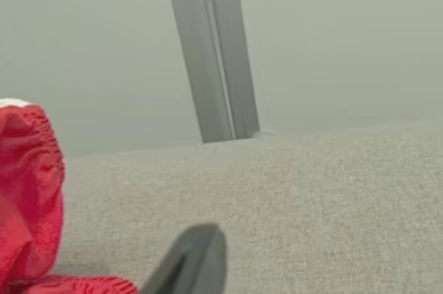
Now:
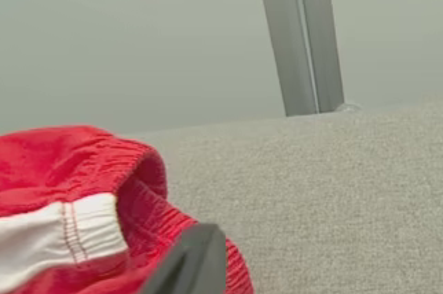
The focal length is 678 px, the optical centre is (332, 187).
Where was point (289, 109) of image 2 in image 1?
[205, 136]
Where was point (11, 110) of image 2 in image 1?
out of view
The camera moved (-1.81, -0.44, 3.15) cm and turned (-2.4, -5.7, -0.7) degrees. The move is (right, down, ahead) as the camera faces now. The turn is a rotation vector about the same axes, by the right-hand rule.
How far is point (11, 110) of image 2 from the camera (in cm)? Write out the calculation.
Match in image 1: out of view, so can't triangulate
Depth ≈ 74.3 cm
